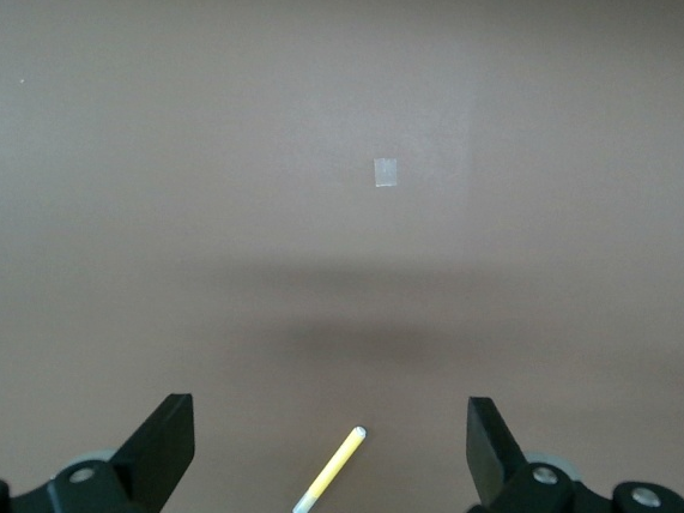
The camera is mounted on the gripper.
What's the gripper-frame vertical offset between the gripper's line and the yellow pen at [333, 468] (mm)? Roughly is fine.

242 mm down

Tell me the along-axis distance from the gripper's tips to the yellow pen at [333, 468]. Measure in mm. Roughly is fine.

Approximately 347 mm

